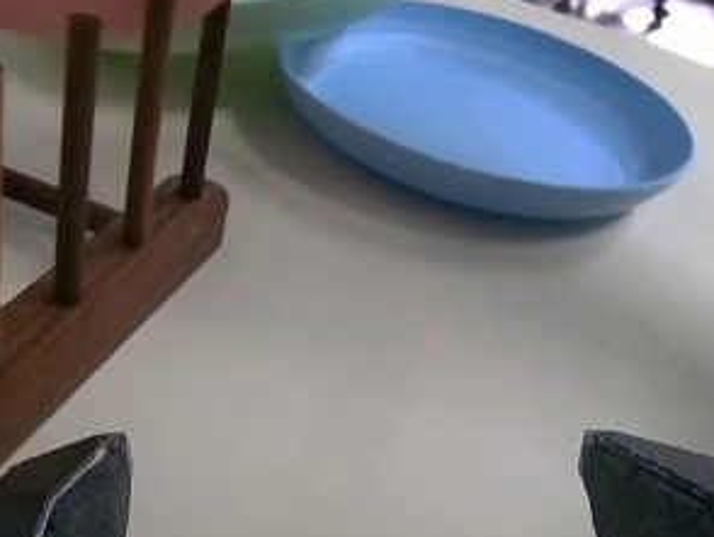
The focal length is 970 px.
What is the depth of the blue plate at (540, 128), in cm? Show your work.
True size: about 18.3 cm
Opposite edges: (280, 57), (683, 167)
Size in the image = sqrt((683 - 280)^2 + (167 - 57)^2) = 418 px
Depth = focal length * true size / size in the image = 970 * 18.3 / 418 = 42.5 cm
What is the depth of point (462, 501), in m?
0.26
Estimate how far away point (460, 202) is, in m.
0.38
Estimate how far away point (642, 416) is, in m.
0.30
